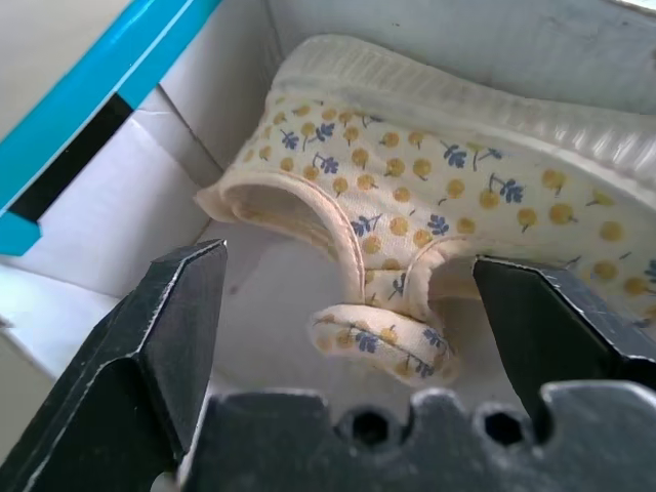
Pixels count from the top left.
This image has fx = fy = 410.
From this vantage point, how far off is the surface at (484, 233), in cm?
Answer: It's roughly 10.5 cm from the lens.
The surface at (301, 199) — depth, in cm?
Answer: Approximately 12.4 cm.
Of the surface at (379, 202) and the surface at (517, 382), is the latter farther from the camera? Return a boolean.
Answer: false
What's the depth of the surface at (586, 109) in this frame, in cm?
Answer: Roughly 9.7 cm.
what is distance of the surface at (328, 188) to the camera
(Unit: cm)
Answer: Depth: 12.1 cm.
In this picture, how far from the camera is the surface at (589, 250), in cm?
Answer: Roughly 9.5 cm from the viewpoint.
The surface at (379, 202) from the surface at (328, 188), distance, in cm?
Answer: Just about 1.6 cm.
